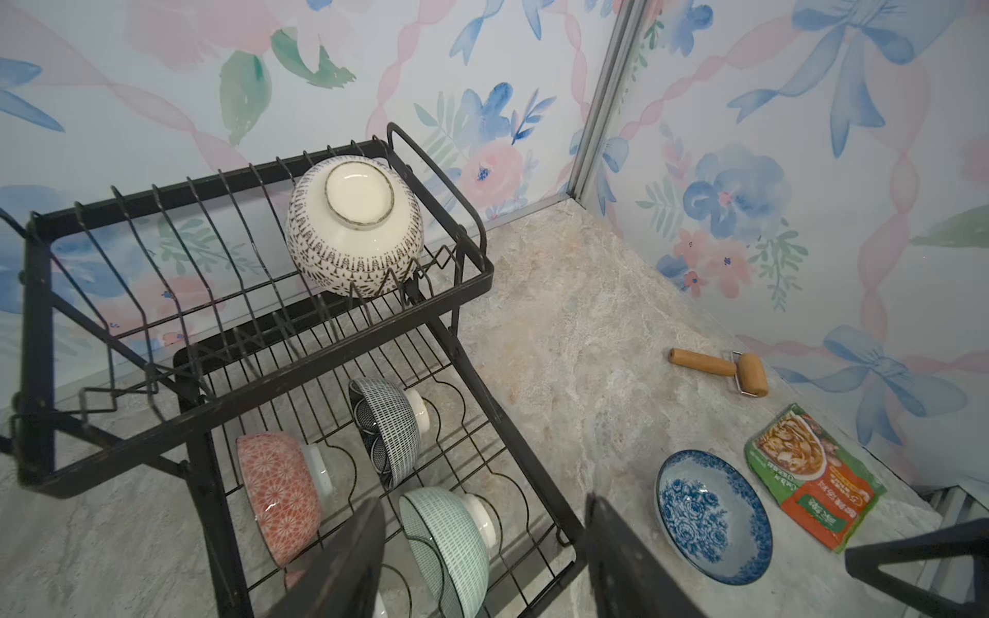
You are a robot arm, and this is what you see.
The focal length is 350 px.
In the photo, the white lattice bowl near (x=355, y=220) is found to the left of the gripper.
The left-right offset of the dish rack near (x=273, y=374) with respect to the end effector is 0.122 meters to the left.
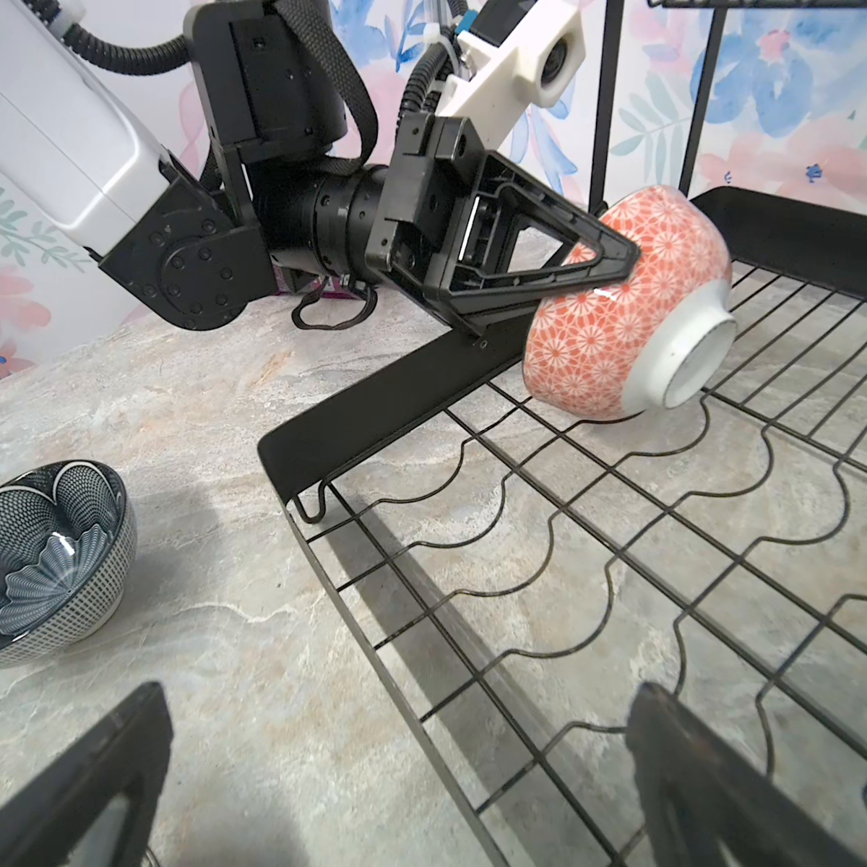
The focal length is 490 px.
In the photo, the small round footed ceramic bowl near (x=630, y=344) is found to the right of the gripper.
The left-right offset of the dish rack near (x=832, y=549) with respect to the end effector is 0.210 meters to the right.
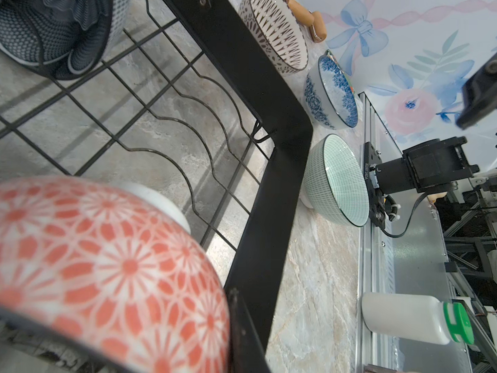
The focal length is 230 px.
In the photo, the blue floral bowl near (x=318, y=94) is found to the right of the gripper.
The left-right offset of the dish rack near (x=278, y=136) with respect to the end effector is 0.065 meters to the right.
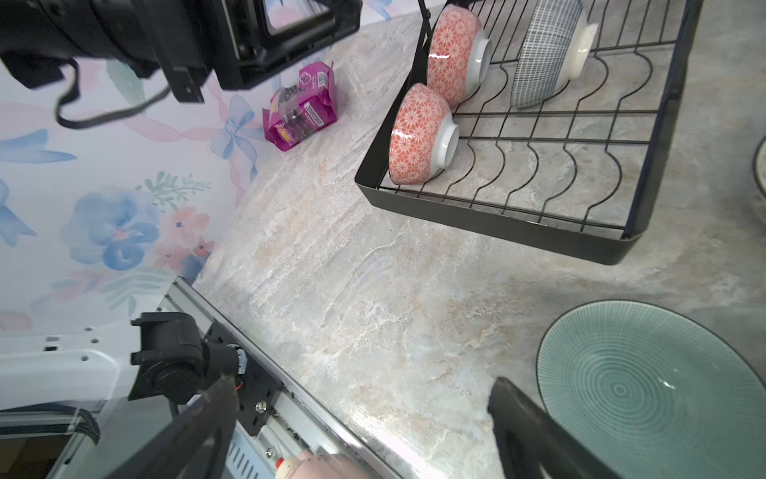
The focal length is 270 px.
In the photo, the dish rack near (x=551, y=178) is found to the right of the gripper.
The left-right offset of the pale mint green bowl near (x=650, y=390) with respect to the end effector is 0.221 meters to the right.
